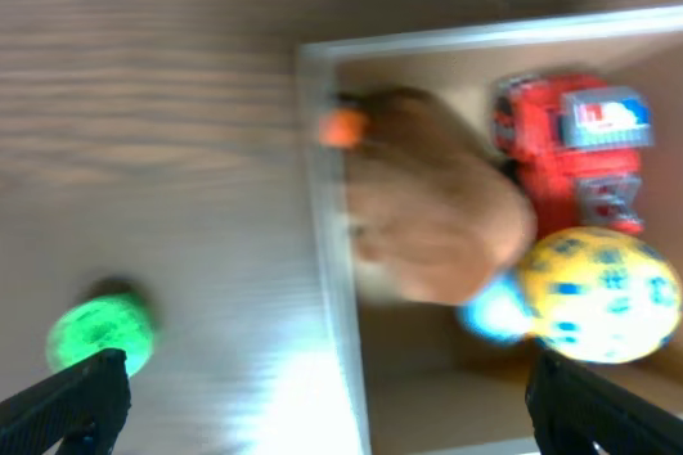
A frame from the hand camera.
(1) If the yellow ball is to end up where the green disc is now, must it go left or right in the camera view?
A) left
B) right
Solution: A
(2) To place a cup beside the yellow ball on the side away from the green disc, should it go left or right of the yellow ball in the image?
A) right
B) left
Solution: A
